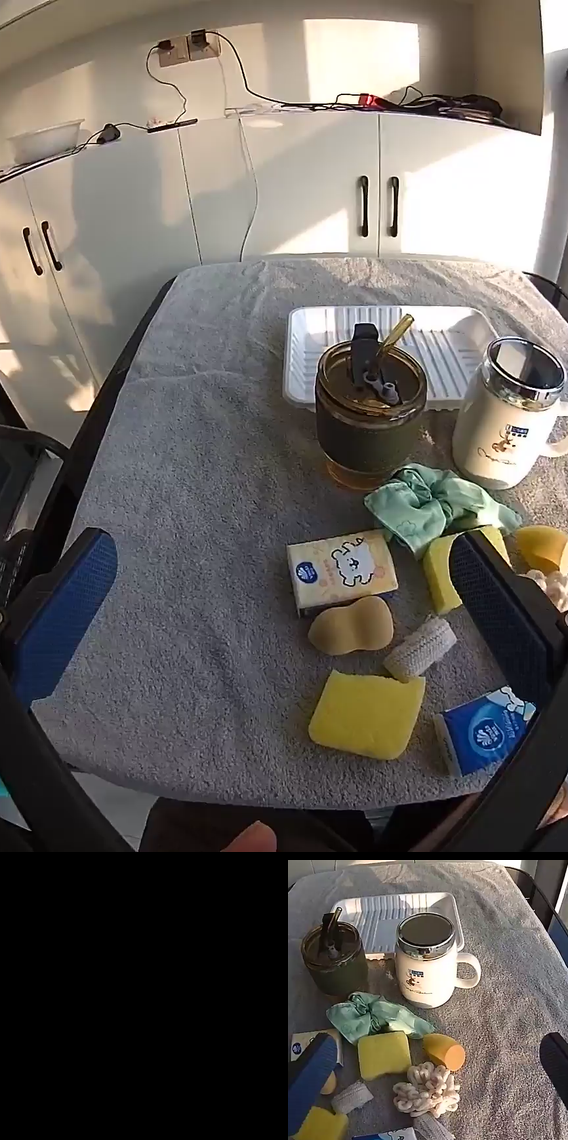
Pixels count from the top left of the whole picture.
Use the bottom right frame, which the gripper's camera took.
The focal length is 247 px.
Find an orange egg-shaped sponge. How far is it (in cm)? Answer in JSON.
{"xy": [444, 1050], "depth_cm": 28.7}
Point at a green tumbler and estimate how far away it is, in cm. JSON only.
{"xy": [334, 962], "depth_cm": 29.5}
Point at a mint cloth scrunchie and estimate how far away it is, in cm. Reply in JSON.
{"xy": [372, 1012], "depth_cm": 31.8}
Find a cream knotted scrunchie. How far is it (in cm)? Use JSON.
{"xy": [428, 1089], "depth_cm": 26.6}
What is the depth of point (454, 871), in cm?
69.4
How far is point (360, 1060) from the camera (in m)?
0.284
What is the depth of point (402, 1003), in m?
0.377
